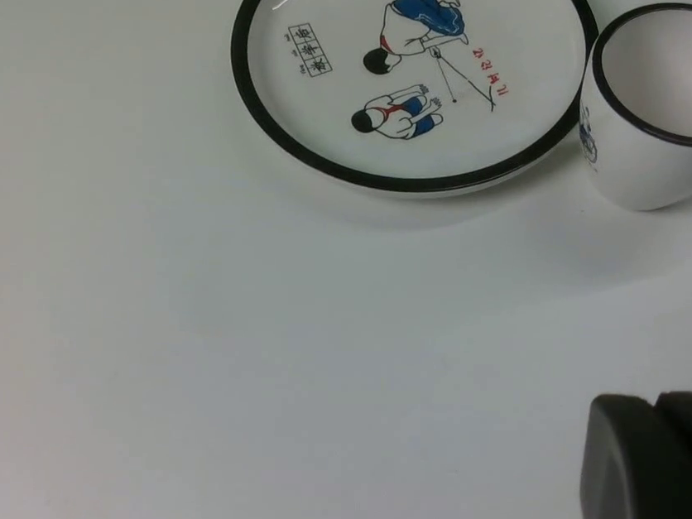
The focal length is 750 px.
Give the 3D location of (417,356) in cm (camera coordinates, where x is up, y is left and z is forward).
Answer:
(-4.3, -3.2, 32.9)

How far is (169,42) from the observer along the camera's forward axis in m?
0.42

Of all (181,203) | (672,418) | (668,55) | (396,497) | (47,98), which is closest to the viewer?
(672,418)

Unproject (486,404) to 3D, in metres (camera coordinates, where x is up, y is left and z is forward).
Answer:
(-0.062, -0.060, 0.319)

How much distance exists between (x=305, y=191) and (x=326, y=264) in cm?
4.2

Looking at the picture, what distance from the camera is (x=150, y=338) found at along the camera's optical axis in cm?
33.8

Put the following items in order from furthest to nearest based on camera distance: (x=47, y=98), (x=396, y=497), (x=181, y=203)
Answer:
(x=47, y=98) > (x=181, y=203) > (x=396, y=497)

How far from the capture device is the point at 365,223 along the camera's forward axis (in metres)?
0.36

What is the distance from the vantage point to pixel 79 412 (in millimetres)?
322

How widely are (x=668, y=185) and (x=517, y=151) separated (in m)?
0.07

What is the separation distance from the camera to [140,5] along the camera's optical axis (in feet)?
1.43

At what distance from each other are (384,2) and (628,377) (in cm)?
24.1

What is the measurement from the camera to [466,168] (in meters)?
0.37

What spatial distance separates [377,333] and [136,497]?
0.12 m

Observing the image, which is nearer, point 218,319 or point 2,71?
point 218,319

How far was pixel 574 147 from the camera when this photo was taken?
380 millimetres

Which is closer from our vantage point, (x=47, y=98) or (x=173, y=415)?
(x=173, y=415)

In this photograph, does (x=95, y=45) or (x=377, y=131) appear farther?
(x=95, y=45)

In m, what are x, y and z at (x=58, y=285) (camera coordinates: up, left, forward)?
(-0.012, 0.134, 0.351)

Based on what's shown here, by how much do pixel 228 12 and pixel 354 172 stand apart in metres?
0.15

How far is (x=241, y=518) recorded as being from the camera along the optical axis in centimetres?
30.0

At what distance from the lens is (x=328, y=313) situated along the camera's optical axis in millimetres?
341

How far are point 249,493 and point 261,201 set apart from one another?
14.0 centimetres
